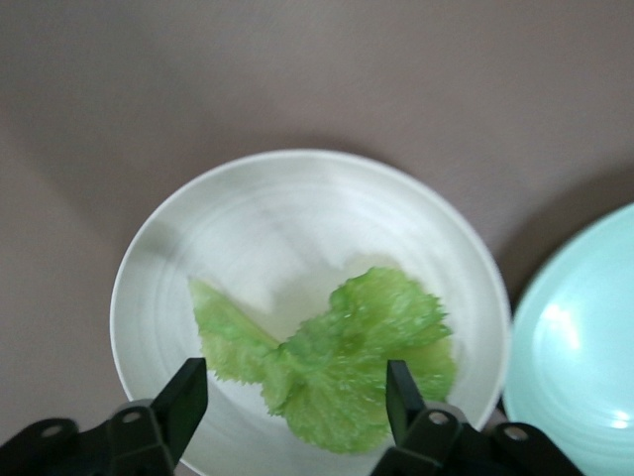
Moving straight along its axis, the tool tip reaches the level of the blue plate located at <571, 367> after 2.5 inches.
